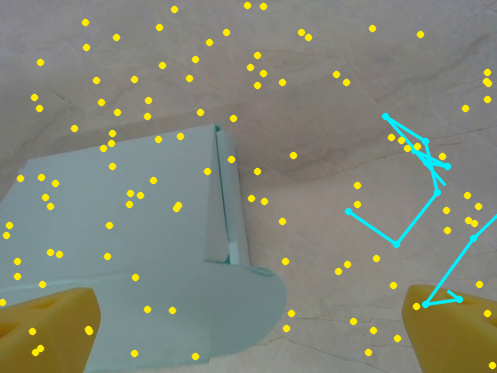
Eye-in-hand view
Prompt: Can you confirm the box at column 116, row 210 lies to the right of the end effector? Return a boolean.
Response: False

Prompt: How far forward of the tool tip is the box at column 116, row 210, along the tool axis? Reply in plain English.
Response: The axial distance from the jaws to the box at column 116, row 210 is 3.0 inches.

